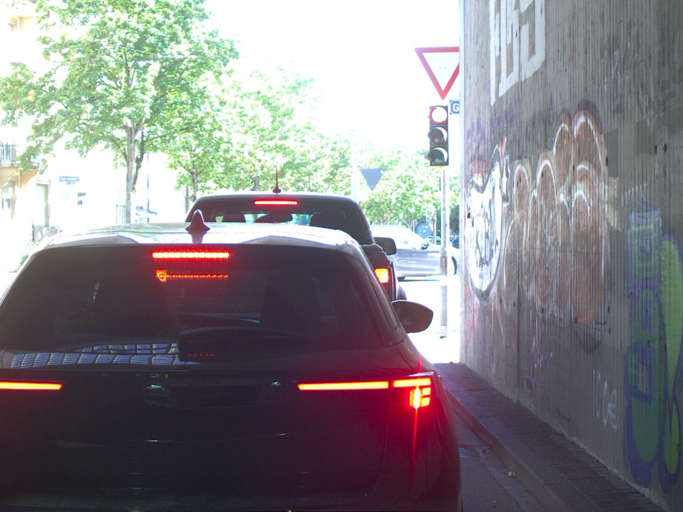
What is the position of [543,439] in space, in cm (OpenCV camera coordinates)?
(141, 127, 1024)

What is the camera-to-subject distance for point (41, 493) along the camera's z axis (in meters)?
4.33

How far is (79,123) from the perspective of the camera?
2233 inches

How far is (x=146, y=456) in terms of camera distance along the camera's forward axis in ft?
13.9

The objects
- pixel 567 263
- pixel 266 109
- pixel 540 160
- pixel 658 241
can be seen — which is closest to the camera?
pixel 658 241

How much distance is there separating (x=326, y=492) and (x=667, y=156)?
12.4ft

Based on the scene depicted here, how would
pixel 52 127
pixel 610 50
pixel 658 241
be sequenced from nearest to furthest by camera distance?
1. pixel 658 241
2. pixel 610 50
3. pixel 52 127

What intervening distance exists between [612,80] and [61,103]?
48794 millimetres

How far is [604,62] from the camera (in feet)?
29.7

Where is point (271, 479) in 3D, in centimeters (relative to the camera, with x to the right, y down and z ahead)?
(-21, 67, 440)

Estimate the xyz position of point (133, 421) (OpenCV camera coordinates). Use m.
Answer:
(-0.61, 0.48, 4.25)

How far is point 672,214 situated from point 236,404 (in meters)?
3.71

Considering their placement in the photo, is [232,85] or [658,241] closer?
[658,241]

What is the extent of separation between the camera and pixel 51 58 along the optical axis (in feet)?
218

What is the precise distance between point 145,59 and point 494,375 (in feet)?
137

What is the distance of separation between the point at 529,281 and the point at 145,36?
43.2 metres

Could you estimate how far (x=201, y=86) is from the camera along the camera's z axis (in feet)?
185

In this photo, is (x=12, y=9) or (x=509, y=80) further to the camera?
(x=12, y=9)

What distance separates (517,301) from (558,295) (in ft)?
6.28

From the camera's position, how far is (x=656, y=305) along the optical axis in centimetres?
761

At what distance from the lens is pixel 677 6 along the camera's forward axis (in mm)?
7221

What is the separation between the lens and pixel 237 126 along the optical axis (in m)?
58.7
